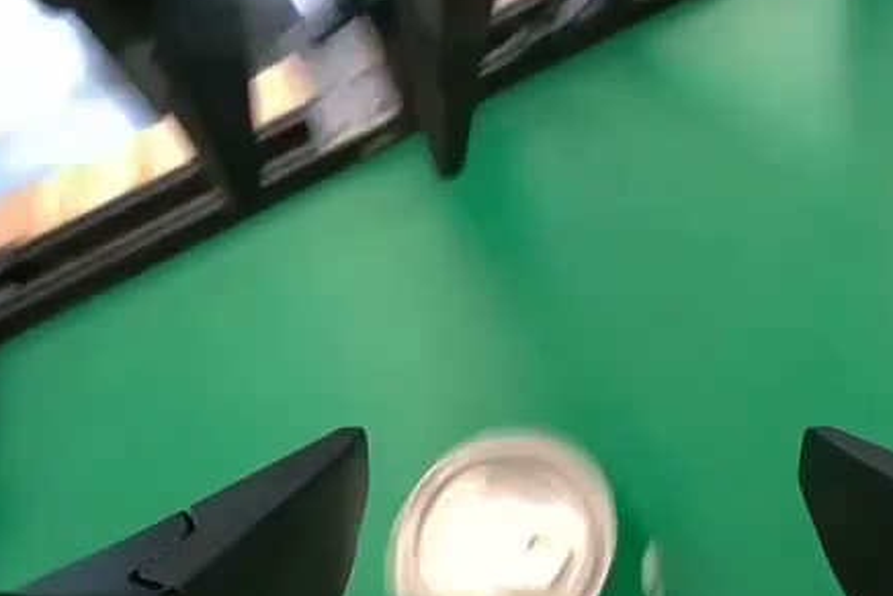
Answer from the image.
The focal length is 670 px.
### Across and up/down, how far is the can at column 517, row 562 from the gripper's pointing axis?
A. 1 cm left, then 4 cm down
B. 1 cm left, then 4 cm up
A

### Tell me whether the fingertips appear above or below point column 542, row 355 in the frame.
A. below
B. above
A

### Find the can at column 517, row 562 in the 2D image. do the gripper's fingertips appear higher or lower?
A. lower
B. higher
B

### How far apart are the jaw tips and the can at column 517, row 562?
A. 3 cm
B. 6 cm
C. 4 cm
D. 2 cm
C

